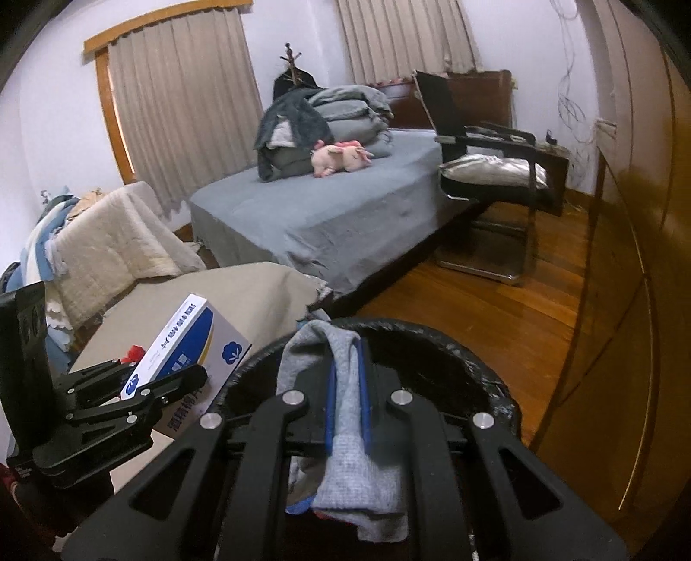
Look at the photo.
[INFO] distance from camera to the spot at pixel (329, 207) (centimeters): 87.2
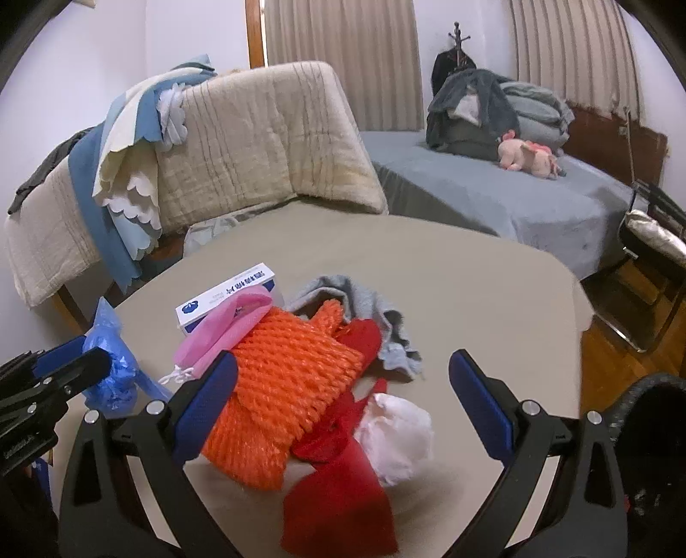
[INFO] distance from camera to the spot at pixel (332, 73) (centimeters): 36.6
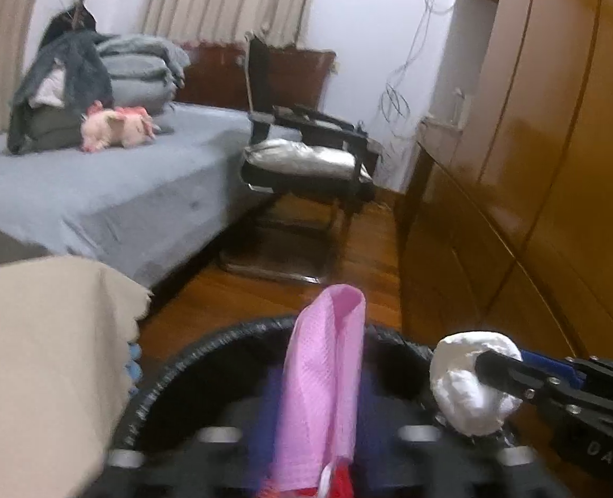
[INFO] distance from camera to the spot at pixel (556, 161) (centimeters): 42.2
